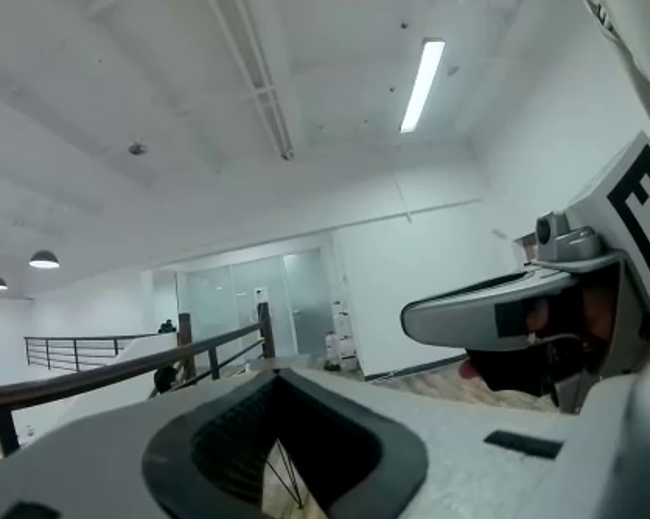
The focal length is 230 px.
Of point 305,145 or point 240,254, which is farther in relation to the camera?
point 240,254

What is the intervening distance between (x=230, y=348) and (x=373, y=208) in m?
3.857

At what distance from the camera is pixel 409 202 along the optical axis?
3504mm

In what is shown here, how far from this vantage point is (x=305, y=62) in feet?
6.857

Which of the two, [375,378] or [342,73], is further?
[375,378]

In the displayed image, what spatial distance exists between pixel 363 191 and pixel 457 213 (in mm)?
1525

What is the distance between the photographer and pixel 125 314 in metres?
3.364

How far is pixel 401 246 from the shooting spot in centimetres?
347.5

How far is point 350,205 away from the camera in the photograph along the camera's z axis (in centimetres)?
348.9

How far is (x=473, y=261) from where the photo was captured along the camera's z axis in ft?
11.284

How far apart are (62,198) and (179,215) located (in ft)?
7.710

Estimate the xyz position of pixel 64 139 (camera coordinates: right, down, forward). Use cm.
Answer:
(-331.1, -164.7, 167.4)

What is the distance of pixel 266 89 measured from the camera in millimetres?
1826

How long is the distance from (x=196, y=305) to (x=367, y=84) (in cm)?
559.6

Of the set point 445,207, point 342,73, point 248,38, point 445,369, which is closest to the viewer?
point 248,38

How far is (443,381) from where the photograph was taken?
2679 mm

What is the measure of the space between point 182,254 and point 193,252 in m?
0.209

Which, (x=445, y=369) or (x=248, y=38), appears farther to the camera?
(x=445, y=369)

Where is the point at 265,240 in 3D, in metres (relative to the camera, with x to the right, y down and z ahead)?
(-0.884, -0.293, 3.403)

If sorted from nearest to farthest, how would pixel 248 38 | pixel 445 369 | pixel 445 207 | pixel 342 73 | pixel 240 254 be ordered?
pixel 248 38, pixel 342 73, pixel 445 369, pixel 445 207, pixel 240 254

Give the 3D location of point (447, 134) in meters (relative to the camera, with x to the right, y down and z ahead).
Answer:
(2.097, -2.026, 3.572)

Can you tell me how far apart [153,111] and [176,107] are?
29.5 cm

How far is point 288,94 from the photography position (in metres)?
2.300
